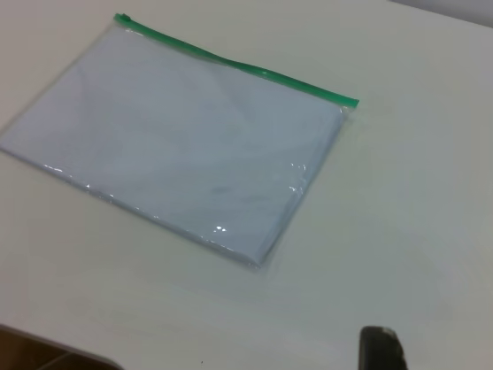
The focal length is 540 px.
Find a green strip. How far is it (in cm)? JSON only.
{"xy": [276, 77], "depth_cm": 63.6}
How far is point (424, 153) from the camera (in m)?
0.594
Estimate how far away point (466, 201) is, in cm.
56.4
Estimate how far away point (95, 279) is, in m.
0.489
